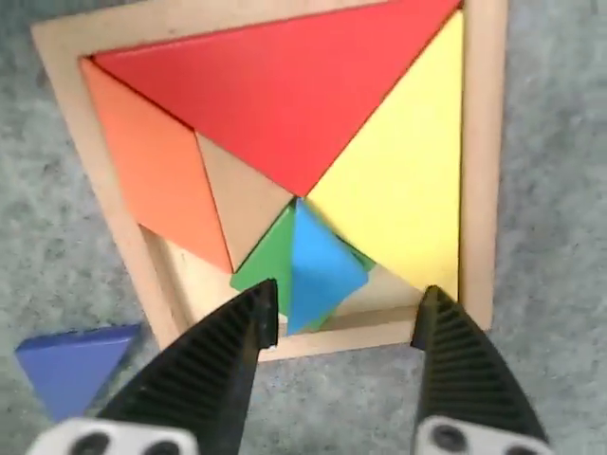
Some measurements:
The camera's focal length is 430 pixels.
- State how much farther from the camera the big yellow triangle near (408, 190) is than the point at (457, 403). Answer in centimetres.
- 5.7 cm
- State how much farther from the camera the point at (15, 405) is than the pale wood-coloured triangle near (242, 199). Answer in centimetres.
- 4.5 cm
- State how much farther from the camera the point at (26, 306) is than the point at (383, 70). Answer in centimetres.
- 4.0 cm
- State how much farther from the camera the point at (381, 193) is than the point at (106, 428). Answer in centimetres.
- 6.8 cm
